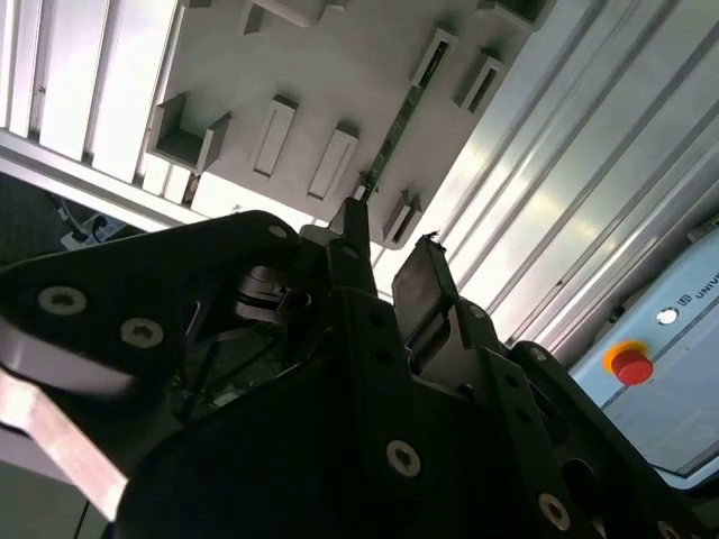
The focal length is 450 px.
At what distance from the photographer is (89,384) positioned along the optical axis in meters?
0.062

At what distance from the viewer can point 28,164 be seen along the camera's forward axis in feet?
1.133

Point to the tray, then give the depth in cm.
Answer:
(293,57), 29.3 cm

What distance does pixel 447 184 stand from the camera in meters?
0.346

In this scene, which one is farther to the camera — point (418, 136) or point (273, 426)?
point (418, 136)

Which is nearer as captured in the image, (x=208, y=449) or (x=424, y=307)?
(x=208, y=449)

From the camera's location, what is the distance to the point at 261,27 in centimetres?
28.4

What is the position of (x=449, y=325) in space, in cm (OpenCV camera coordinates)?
(2.5, 1.6, 12.1)

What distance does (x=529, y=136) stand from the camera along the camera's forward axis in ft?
1.069

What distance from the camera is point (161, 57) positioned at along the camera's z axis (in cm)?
30.2

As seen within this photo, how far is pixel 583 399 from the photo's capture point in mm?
108

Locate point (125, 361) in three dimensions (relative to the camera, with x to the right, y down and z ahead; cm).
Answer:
(-3.3, 1.3, 6.2)

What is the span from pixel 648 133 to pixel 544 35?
110 mm

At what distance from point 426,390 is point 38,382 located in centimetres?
6.5

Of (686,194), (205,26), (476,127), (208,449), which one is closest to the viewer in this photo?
(208,449)

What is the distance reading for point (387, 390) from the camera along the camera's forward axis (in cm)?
7.4

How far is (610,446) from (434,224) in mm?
281

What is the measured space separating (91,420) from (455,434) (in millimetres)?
60
